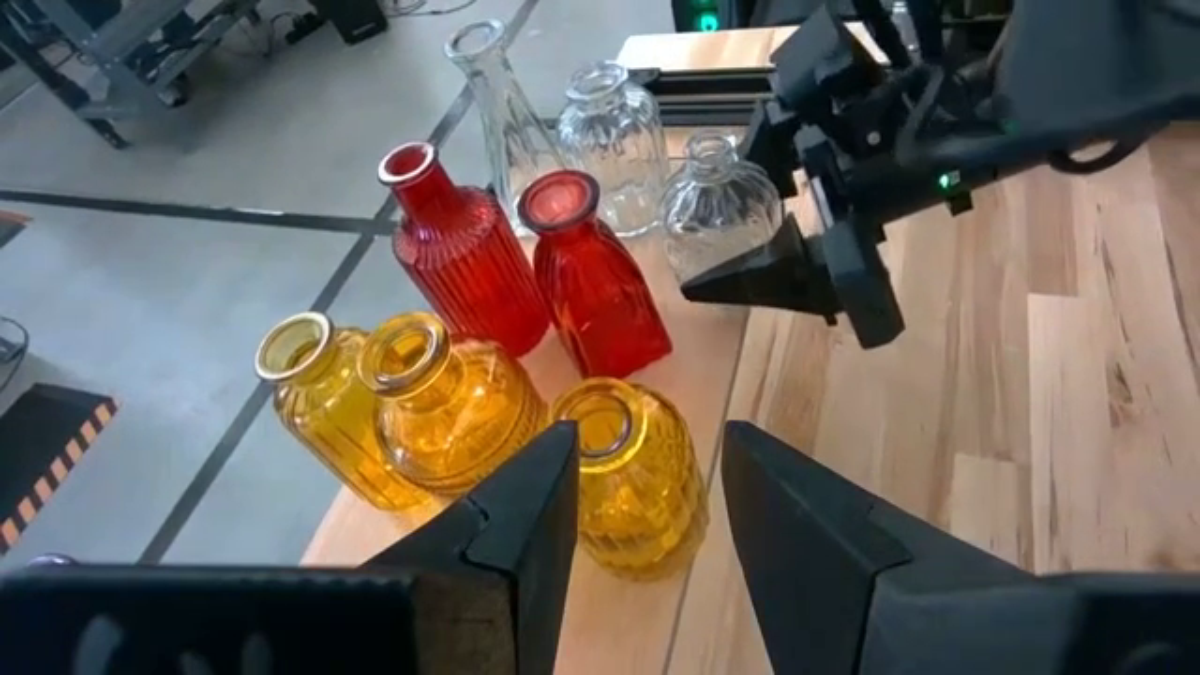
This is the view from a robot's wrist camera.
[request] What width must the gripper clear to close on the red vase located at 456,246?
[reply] 55 mm
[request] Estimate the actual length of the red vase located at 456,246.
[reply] 129 mm
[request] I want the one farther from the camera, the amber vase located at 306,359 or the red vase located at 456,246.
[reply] The red vase
